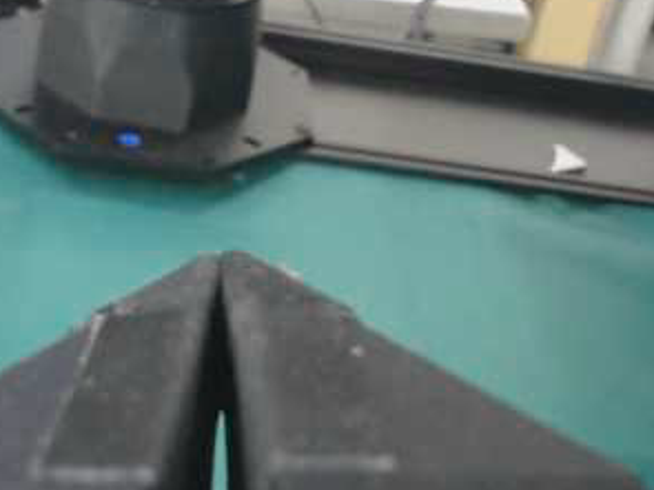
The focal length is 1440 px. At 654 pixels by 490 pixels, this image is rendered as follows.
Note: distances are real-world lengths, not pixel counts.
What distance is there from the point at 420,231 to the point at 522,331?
91mm

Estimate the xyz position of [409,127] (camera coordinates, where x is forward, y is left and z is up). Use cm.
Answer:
(84.9, -4.8, 6.9)

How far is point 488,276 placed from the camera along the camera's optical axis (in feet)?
2.358

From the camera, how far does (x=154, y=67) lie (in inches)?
27.47

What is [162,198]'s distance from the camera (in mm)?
697

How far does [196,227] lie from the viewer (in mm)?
685

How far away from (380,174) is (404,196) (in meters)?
0.024

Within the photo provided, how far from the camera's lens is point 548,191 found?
2.629ft

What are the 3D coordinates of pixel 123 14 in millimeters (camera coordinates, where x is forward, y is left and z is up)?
(680, 97, 110)

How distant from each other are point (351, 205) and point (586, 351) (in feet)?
0.499

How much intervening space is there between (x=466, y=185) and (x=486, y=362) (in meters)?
0.164

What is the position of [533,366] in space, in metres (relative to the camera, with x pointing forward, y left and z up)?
(0.657, -0.092, -0.055)

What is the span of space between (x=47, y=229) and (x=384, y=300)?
0.530 feet

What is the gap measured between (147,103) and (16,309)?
0.154 metres

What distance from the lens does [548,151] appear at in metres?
0.843

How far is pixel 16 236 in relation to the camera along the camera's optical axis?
2.121ft

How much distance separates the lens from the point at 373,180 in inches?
30.90

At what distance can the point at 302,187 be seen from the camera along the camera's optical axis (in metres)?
0.765
